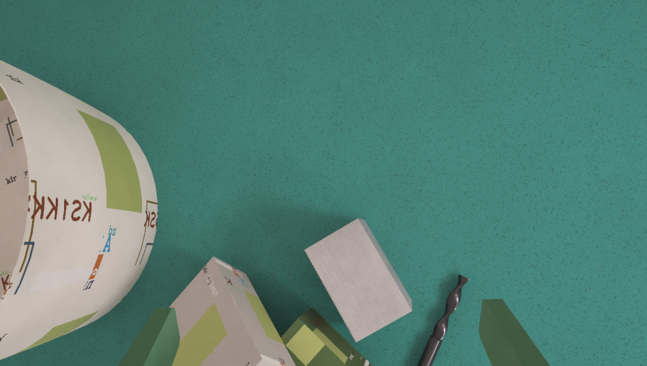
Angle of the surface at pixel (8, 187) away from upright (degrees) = 90
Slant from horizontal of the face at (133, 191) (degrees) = 86
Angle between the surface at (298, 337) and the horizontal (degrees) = 0
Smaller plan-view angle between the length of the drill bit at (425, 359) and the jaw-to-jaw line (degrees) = 63
